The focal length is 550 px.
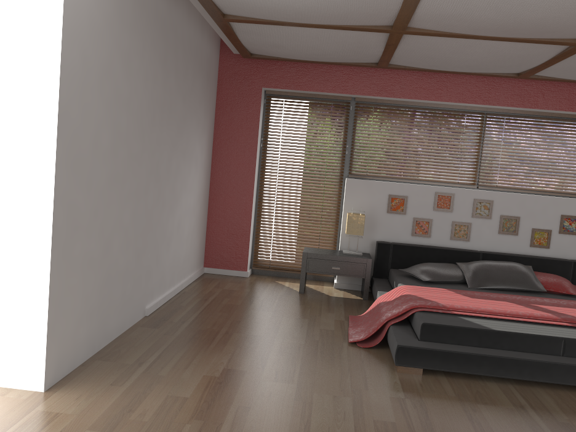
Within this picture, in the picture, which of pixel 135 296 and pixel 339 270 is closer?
pixel 135 296

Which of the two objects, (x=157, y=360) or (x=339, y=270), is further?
(x=339, y=270)

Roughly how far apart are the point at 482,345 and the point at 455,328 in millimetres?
205

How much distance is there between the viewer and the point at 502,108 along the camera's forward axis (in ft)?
19.2

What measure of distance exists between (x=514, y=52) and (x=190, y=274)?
11.9ft

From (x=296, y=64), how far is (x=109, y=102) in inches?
120

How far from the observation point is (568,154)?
19.4ft

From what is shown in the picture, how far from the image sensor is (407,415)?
289 cm

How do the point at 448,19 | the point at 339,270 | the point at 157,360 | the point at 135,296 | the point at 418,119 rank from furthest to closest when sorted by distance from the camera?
the point at 418,119 → the point at 339,270 → the point at 135,296 → the point at 448,19 → the point at 157,360

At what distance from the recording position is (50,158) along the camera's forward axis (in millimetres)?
2696

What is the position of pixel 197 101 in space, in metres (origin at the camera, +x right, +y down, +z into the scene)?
(-0.87, -1.10, 5.25)

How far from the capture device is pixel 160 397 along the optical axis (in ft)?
9.35

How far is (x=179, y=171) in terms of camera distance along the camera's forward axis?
4.85 metres

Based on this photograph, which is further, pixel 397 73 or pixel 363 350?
pixel 397 73

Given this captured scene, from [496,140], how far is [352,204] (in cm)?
174

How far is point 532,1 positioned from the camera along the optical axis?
10.4ft

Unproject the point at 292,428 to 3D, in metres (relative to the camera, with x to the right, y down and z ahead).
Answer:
(0.02, 1.03, 2.64)

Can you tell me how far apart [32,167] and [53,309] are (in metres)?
0.73

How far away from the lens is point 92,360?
129 inches

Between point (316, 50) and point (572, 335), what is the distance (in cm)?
309

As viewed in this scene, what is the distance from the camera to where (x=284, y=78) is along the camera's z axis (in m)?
5.93

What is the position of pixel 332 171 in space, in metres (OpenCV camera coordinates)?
(0.50, -0.50, 6.14)

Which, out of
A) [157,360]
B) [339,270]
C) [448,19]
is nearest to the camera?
[157,360]
